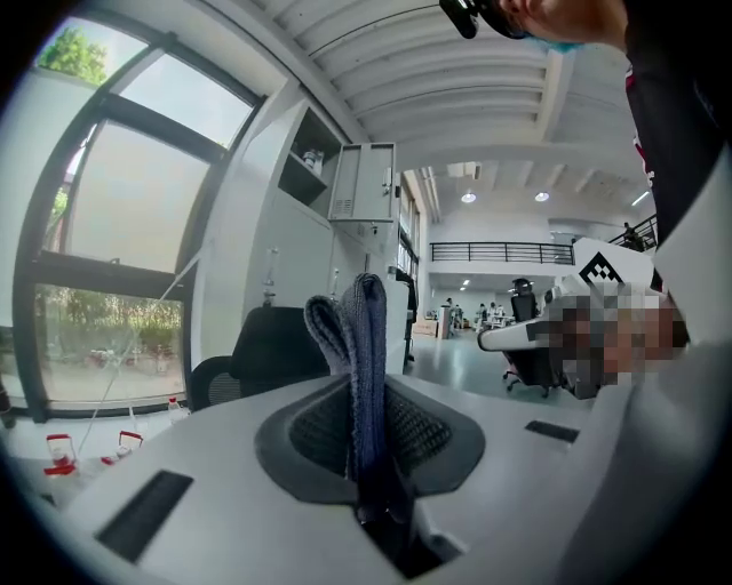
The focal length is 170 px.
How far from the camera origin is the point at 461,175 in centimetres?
478.3

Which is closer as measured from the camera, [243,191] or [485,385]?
[243,191]

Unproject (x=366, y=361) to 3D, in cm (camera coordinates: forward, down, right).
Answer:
(9.1, 4.0, 0.2)

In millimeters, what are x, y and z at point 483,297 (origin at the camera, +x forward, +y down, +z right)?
(5994, 332, 4662)

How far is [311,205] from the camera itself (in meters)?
0.74

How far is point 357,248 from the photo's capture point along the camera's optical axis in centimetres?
85.9

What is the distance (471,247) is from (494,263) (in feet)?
3.63

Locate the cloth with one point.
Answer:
[357, 367]

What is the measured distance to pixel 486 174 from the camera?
4.39 m

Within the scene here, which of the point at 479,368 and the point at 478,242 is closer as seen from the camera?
the point at 479,368

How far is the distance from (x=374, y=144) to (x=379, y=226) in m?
0.50

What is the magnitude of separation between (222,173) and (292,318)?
3.663 feet

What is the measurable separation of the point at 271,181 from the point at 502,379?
2.70 metres

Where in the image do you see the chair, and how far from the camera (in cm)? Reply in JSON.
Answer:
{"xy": [264, 350], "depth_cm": 35.3}

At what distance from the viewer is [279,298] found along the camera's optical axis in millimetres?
480

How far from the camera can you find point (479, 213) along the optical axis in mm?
5947

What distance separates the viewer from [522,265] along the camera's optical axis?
5276 mm

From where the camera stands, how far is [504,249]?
5.62 metres

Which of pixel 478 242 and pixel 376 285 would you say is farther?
pixel 478 242
